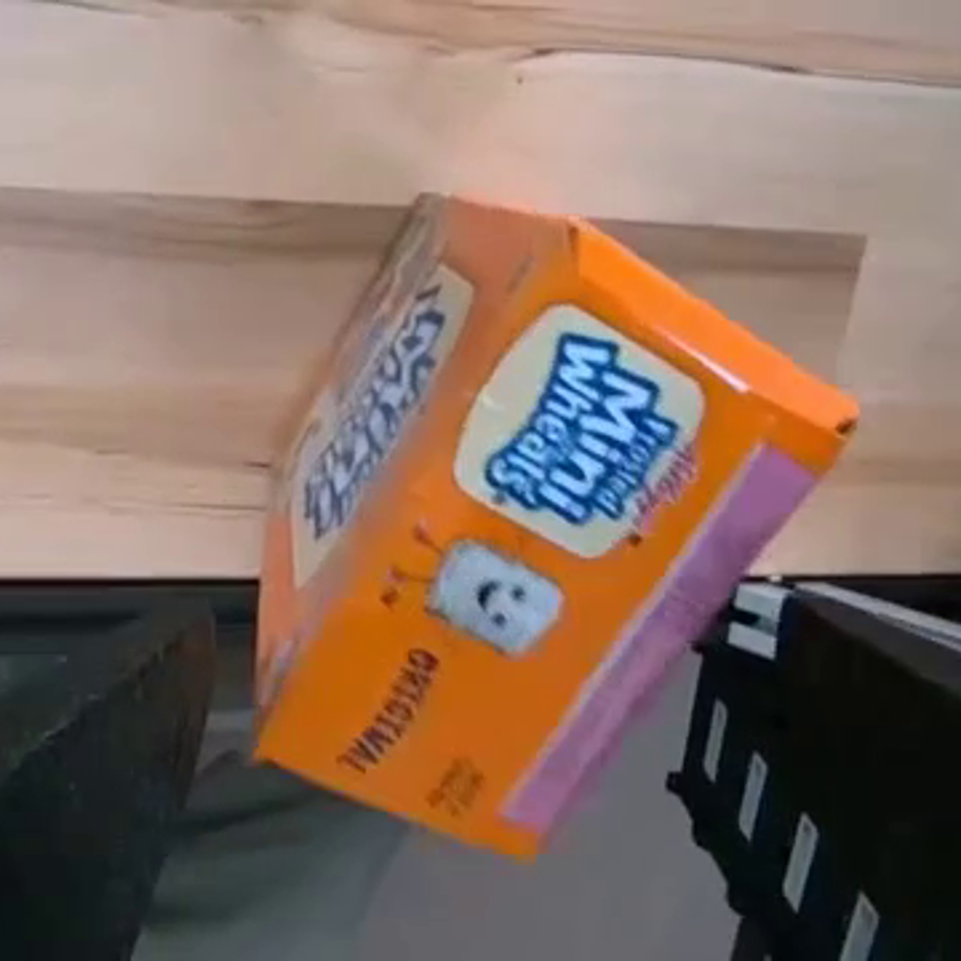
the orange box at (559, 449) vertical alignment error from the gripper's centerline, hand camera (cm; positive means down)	-3
